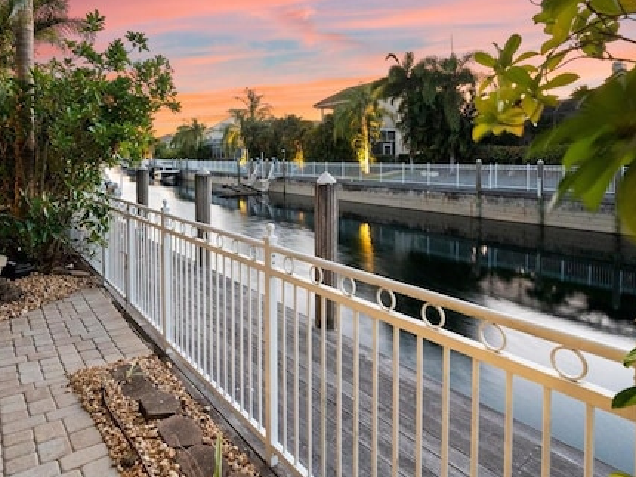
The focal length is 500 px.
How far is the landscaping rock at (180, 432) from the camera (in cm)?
251.0
